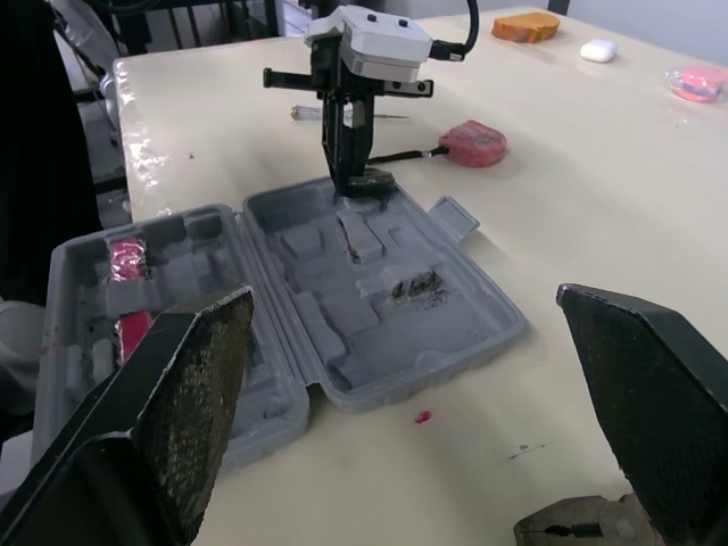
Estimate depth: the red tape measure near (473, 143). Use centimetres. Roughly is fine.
I'd say 39 centimetres.
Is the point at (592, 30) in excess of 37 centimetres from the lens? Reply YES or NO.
YES
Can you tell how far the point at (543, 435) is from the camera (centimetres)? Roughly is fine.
The point at (543, 435) sits about 22 centimetres away.
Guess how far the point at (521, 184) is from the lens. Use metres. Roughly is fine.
The point at (521, 184) sits about 0.37 metres away.
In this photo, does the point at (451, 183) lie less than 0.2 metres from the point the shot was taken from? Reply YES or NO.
NO
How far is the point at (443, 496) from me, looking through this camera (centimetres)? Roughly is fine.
Looks like 20 centimetres.
